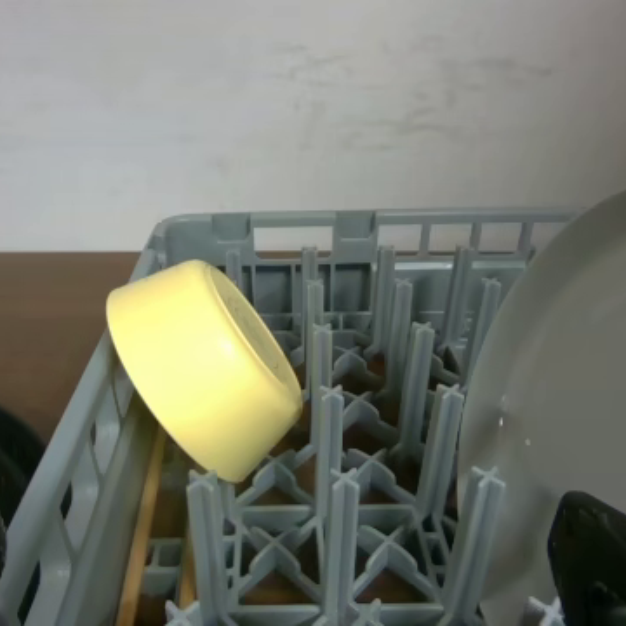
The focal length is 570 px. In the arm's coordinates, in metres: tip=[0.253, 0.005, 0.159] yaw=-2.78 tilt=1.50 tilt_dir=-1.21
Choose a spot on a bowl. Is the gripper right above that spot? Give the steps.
Bowl: at (204, 364)
Where the gripper would land: below the picture
Error right in the picture ≈ -0.029 m
Error up in the picture ≈ 0.133 m
Picture right, in the arm's axes = (cos(yaw), sin(yaw)) = (cos(-2.78), sin(-2.78)) = (-0.935, -0.354)
Picture up, in the arm's axes = (-sin(yaw), cos(yaw)) = (0.354, -0.935)
Move = error right * picture right + error up * picture up = -0.029 * (-0.935, -0.354) + 0.133 * (0.354, -0.935) = (0.074, -0.114) m
Goal = tip + move = (0.253, 0.005) + (0.074, -0.114) = (0.327, -0.109) m
Length of the move = sqrt(0.074^2 + (-0.114)^2) = 0.136 m
Lined up (within 0.02 m)? 0.136 >= 0.02, so no
